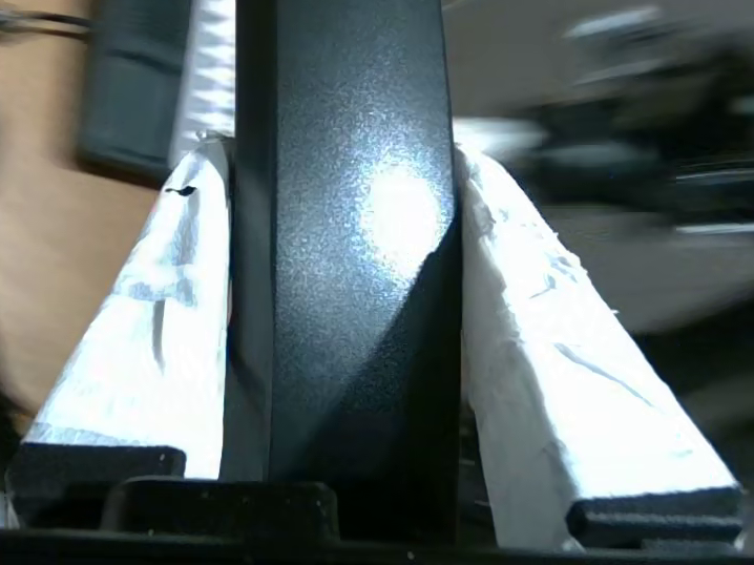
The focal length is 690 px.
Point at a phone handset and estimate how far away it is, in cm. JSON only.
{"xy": [337, 123], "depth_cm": 9.8}
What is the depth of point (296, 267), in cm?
9.2
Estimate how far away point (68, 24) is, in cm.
41.1
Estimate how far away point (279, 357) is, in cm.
8.8
